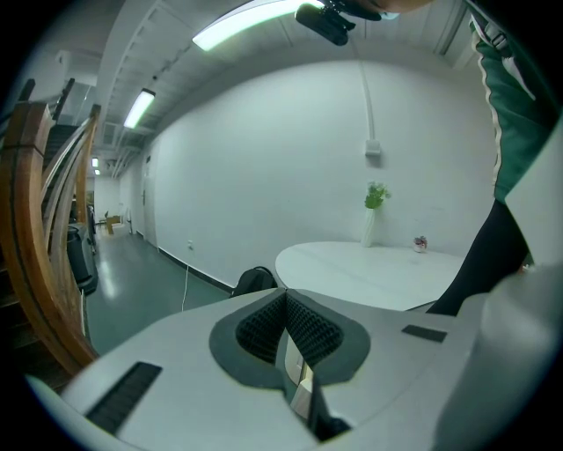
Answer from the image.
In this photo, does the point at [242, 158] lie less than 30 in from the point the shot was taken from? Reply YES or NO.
NO.
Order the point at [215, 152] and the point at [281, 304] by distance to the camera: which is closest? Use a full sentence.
In this photo, of the point at [215, 152] and the point at [281, 304], the one closer to the camera is the point at [281, 304].
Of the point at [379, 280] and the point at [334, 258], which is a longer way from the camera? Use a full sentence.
Of the point at [379, 280] and the point at [334, 258], the camera is farther from the point at [334, 258].
